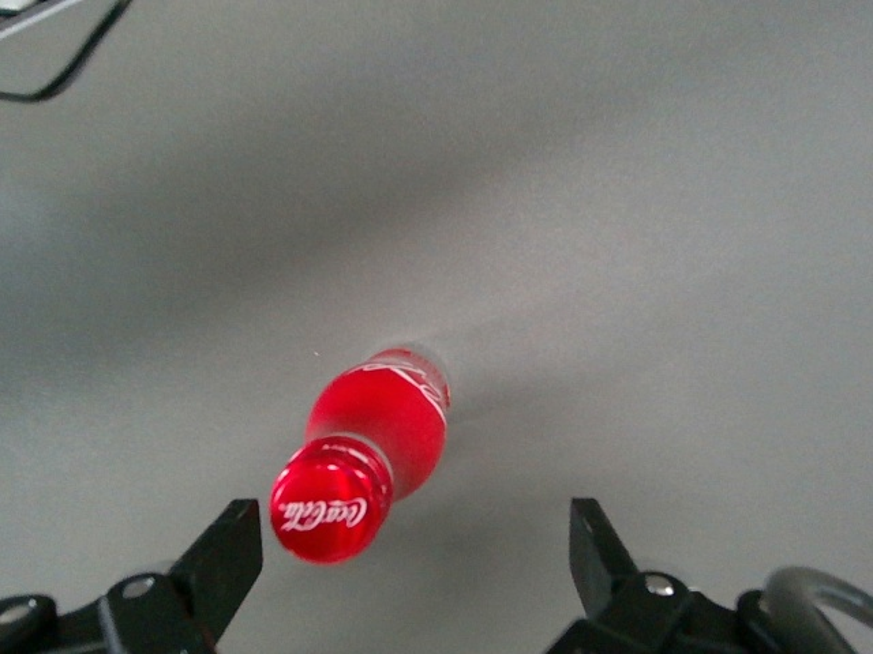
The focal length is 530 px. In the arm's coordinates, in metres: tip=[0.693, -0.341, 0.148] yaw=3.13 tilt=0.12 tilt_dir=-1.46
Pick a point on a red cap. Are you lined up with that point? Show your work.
Red cap: pixel (326, 510)
Spot straight below the gripper: (414, 490)
Error right in the image ≈ -0.016 m
Error up in the image ≈ 0.012 m, ignoring height (the point only appears below the landing spot because of the viewpoint)
Image right, in the arm's axes = (cos(yaw), sin(yaw)) = (cos(3.13), sin(3.13)) = (-1.000, 0.012)
Image up, in the arm's axes = (-sin(yaw), cos(yaw)) = (-0.012, -1.000)
Move = error right * image right + error up * image up = -0.016 * (-1.000, 0.012) + 0.012 * (-0.012, -1.000) = (0.016, -0.012) m
Goal = tip + move = (0.693, -0.341) + (0.016, -0.012) = (0.709, -0.353) m
Distance to move = sqrt(0.016^2 + (-0.012)^2) = 0.02000 m
Lined up (within 0.02 m)? 0.02000 >= 0.02, so no
